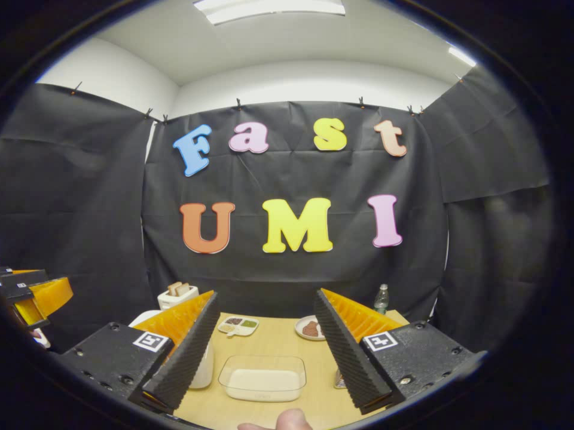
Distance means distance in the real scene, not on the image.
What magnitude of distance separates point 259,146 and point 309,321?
42.51 inches

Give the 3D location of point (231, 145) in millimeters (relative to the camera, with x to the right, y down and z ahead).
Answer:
(-320, -471, 1038)

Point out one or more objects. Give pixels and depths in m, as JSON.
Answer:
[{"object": "plate", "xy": [310, 327], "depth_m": 0.696}]

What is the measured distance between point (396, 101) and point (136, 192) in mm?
2131

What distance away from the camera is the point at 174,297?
64.5cm

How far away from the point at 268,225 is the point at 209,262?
39.6cm

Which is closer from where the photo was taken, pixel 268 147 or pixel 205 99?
pixel 268 147

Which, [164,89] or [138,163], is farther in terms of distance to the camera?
[164,89]

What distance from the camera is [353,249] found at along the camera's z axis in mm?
952

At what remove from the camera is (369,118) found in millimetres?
1107

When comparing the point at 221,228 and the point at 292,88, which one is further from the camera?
the point at 292,88

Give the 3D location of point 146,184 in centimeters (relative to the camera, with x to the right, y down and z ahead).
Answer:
(-82.7, -21.3, 90.8)

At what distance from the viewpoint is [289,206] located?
102.2cm

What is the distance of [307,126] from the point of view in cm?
108.5

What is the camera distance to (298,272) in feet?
3.100

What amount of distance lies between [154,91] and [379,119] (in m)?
1.963

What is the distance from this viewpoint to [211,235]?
974 millimetres

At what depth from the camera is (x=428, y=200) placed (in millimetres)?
944
